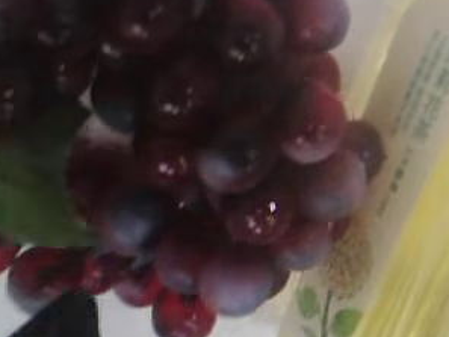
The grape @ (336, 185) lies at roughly one hundred eighty-three millimetres from the camera.
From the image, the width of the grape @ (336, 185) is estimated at eighteen millimetres.
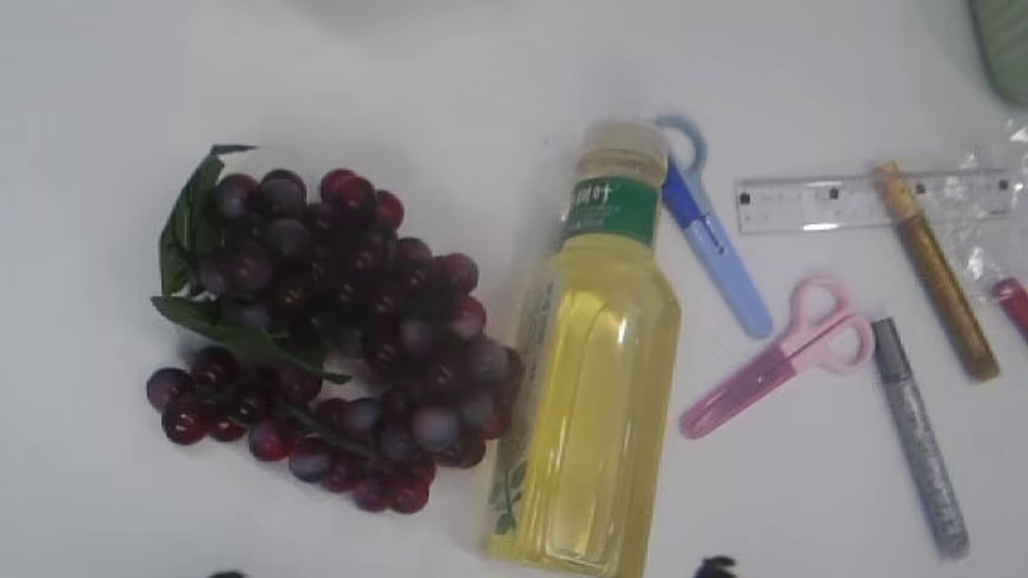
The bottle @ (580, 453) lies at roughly three hundred fifty-six millimetres from the camera.
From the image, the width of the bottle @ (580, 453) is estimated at sixty-seven millimetres.
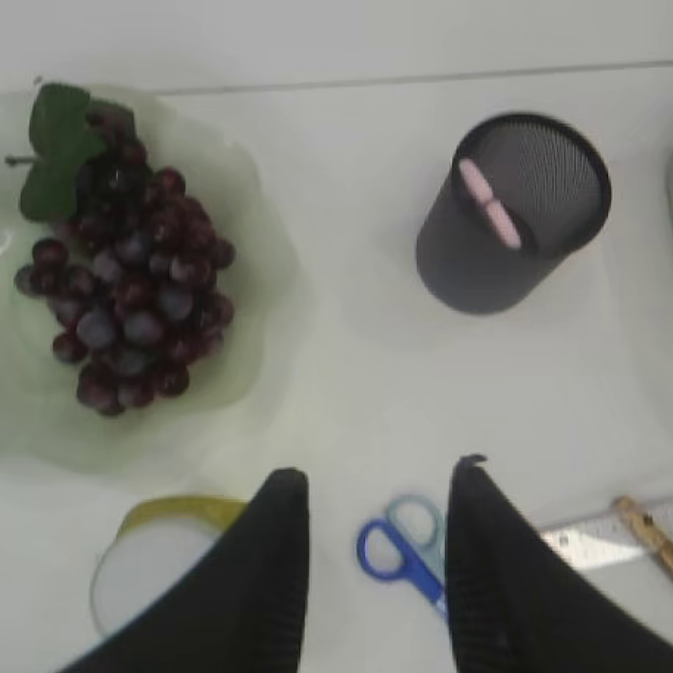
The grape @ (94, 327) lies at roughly three hundred forty-five millimetres from the camera.
